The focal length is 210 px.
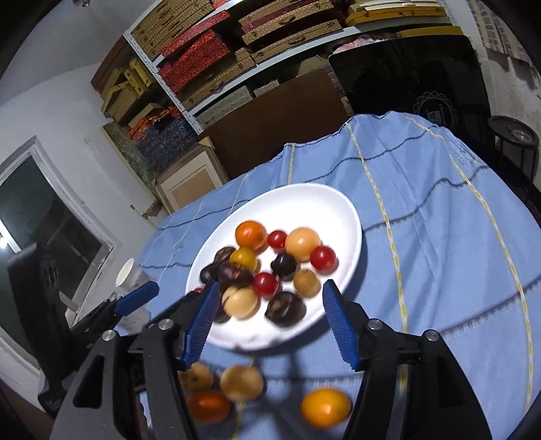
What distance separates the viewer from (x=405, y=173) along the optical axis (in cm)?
25.7

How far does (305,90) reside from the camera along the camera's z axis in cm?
94.0

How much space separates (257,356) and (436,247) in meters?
0.21

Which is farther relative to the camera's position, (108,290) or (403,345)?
(108,290)

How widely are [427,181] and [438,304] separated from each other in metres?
0.17

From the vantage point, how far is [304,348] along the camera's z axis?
0.18 metres

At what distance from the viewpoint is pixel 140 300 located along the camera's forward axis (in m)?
0.18

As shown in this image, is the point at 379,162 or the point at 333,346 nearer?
the point at 333,346

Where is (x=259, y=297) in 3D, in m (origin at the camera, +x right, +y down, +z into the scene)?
(-0.016, 0.081, 0.246)

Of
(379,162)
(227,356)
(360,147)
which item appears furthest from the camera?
(360,147)

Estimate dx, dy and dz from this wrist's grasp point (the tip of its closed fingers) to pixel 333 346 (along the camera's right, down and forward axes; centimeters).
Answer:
(5.6, 7.1, 3.8)

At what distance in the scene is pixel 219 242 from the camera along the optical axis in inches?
13.75

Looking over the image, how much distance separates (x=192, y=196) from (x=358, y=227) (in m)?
1.40

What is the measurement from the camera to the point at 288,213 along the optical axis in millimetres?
325

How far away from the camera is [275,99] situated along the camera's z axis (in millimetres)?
1004

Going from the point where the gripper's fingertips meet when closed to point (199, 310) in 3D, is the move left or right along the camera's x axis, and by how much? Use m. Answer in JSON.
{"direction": "left", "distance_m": 0.034}

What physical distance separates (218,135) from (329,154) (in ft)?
3.31

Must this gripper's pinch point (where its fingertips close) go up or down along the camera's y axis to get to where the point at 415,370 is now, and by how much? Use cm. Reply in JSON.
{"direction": "down", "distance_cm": 1.9}

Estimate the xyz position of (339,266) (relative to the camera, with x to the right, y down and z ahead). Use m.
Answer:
(0.072, 0.038, 0.212)

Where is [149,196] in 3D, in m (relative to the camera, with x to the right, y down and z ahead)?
(-0.995, -0.279, 1.479)

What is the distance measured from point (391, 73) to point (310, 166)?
2.887ft

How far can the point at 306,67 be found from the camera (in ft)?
3.02

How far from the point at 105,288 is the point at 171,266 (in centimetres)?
111.9

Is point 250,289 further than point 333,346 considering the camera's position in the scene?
Yes

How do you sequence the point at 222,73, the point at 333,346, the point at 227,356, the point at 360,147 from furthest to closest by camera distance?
the point at 222,73 > the point at 360,147 > the point at 227,356 > the point at 333,346

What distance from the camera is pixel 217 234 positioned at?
1.166 ft

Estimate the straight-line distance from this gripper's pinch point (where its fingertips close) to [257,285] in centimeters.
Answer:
10.1
